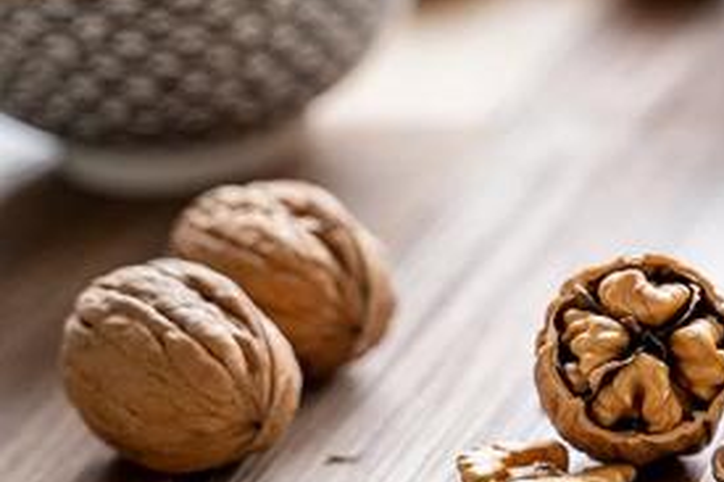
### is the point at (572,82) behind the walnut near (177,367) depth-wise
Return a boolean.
true

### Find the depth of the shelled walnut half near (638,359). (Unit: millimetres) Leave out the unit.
481

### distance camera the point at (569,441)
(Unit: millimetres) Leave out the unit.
490

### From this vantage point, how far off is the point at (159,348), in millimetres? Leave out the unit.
490

